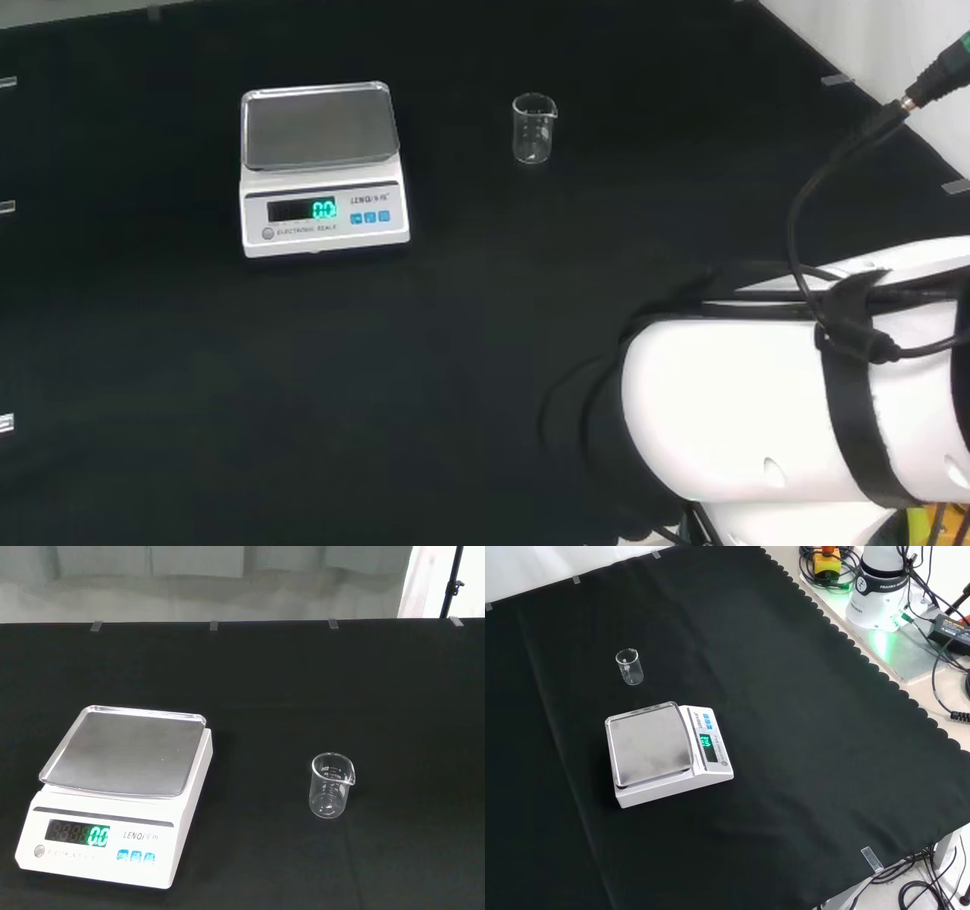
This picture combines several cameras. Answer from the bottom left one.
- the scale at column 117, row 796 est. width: 198 millimetres
